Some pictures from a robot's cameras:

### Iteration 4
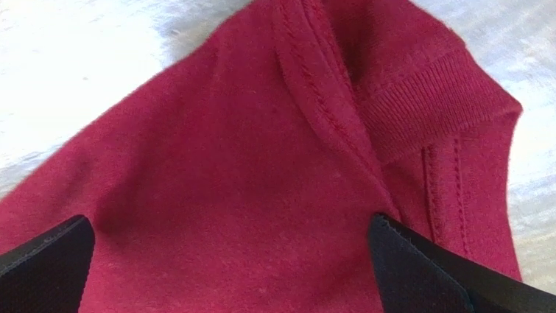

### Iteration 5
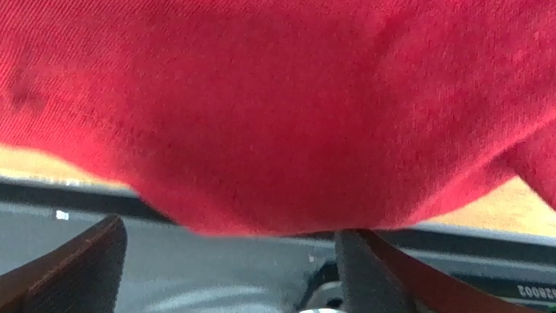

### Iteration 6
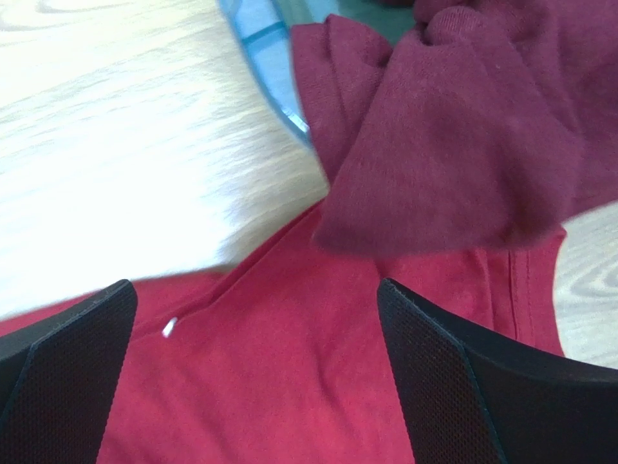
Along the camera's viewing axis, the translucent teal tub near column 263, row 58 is 5.4 inches out.
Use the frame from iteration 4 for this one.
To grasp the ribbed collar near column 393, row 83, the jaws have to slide right.
